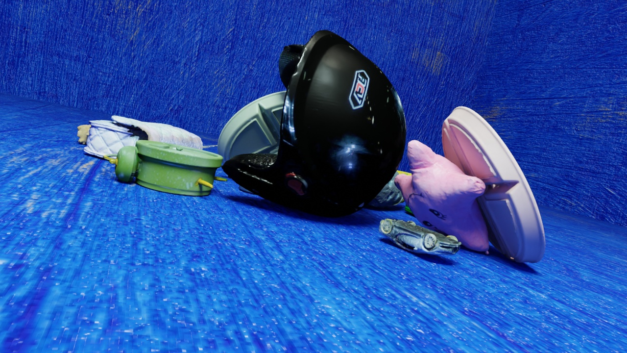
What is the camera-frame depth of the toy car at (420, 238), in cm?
53.5
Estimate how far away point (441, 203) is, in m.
0.59
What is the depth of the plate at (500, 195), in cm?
61.2
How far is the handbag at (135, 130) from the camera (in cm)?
82.0
